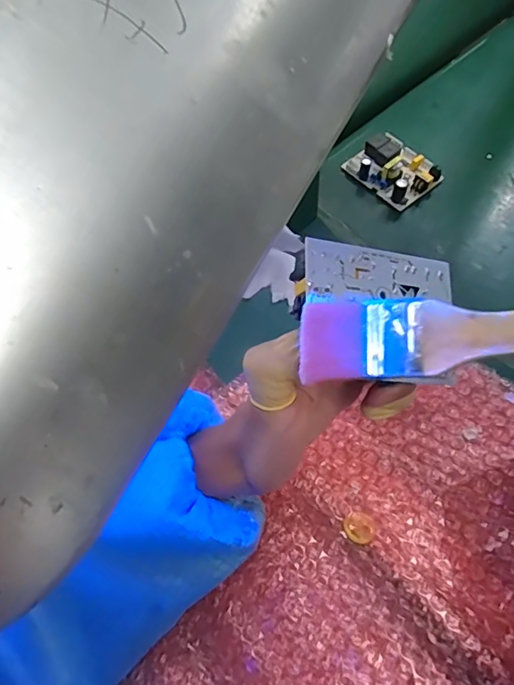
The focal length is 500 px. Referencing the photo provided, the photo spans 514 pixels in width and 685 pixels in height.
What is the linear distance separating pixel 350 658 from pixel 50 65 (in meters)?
0.324

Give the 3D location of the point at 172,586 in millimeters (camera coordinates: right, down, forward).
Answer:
(-45, 131, 266)

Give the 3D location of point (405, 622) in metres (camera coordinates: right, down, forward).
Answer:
(0.089, 0.169, 0.298)

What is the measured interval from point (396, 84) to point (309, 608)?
0.546 m

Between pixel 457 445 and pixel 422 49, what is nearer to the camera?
pixel 457 445

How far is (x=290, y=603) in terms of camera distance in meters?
0.309

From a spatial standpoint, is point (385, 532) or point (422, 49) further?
point (422, 49)

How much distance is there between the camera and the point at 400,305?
18.9cm

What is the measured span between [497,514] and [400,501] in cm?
6.1

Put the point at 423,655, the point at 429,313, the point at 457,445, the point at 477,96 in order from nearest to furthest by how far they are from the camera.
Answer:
the point at 429,313, the point at 423,655, the point at 457,445, the point at 477,96

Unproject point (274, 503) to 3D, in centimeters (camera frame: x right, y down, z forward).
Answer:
(1.2, 11.0, 33.9)

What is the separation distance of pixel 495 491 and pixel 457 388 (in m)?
0.076

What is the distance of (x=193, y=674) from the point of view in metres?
0.299

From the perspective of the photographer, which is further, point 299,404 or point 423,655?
point 423,655

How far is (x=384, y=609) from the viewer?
30.2 cm

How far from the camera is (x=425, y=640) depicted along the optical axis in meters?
0.293

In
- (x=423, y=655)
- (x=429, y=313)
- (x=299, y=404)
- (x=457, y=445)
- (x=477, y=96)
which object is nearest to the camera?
(x=429, y=313)

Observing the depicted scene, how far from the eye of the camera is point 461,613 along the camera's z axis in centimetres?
29.7

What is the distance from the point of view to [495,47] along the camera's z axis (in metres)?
0.595

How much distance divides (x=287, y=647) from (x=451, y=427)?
177 millimetres

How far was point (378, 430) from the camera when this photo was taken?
0.350 meters

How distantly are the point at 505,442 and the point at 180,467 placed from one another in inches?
8.82

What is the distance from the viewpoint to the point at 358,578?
12.25 inches
